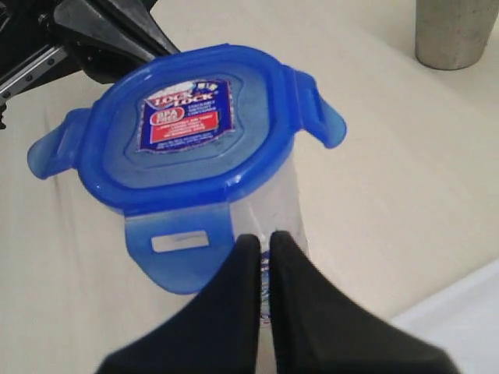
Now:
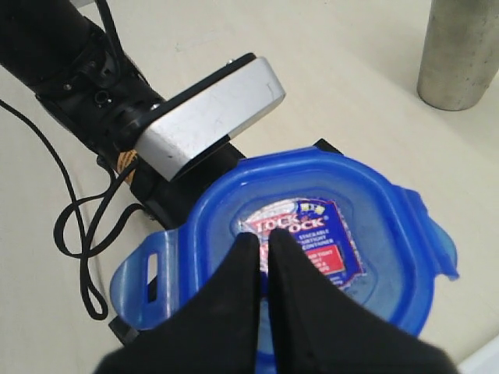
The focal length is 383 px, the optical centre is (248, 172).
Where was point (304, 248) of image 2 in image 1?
[189, 114]
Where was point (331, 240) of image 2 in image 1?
[214, 108]
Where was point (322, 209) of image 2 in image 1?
[215, 86]
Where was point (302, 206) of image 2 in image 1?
[199, 85]
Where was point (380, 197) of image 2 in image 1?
[267, 74]
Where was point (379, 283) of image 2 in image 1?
[244, 137]
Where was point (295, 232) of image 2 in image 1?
[186, 104]
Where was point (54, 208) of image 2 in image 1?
hidden
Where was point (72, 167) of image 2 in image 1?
hidden
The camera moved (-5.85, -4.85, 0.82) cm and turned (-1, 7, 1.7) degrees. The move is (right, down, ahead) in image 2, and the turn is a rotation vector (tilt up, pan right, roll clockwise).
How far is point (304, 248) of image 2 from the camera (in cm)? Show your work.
Match in image 1: (189, 114)
Lens distortion: small
Corrected for the turn = (189, 114) rotated by (1, -7, -1.7) degrees = (138, 108)
Disparity in x = 138 − 304 = -166 px
Pixels from centre = 138 − 248 = -110 px
Depth = (focal length × move right − pixels from centre × move ahead) ÷ disparity = (383 × (-5.85) − (-110) × 0.82) ÷ (-166) = (-2240.55 − (-90.2)) ÷ (-166) = -2150.35 ÷ (-166) = 13.0 cm
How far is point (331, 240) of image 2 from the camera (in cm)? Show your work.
Match in image 1: (214, 108)
Lens distortion: small
Corrected for the turn = (214, 108) rotated by (1, -7, -1.7) degrees = (164, 102)
Disparity in x = 164 − 331 = -167 px
Pixels from centre = 164 − 248 = -84 px
Depth = (focal length × move right − pixels from centre × move ahead) ÷ disparity = (383 × (-5.85) − (-84) × 0.82) ÷ (-167) = (-2240.55 − (-68.88)) ÷ (-167) = -2171.67 ÷ (-167) = 13.0 cm
